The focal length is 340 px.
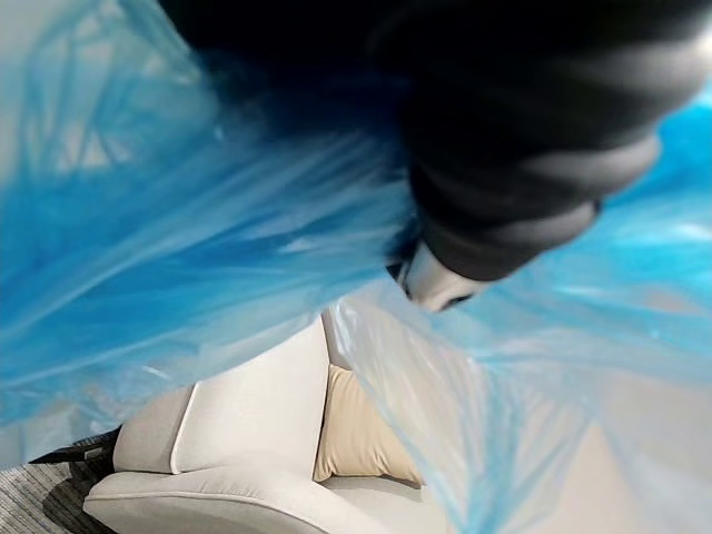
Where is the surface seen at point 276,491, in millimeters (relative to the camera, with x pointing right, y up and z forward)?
(-150, -357, 562)

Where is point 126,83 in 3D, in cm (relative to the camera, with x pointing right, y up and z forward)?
(-4.5, 3.6, 6.3)

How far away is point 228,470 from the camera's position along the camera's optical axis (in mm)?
582

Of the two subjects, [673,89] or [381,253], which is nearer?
[673,89]

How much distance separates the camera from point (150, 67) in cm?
6.1

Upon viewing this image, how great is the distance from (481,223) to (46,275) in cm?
10.5

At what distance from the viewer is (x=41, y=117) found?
0.210 feet

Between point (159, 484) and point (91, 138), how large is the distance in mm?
700

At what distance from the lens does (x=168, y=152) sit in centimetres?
7.1

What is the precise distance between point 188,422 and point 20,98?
68.9cm

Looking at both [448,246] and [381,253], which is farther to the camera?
[381,253]

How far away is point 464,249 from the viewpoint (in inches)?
2.67

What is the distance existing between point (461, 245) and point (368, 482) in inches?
42.45

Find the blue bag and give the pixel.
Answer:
[224, 255]

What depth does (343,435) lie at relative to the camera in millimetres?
972

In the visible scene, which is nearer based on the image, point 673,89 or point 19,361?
point 673,89

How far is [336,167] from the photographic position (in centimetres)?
7.5

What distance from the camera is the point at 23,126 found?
64 millimetres
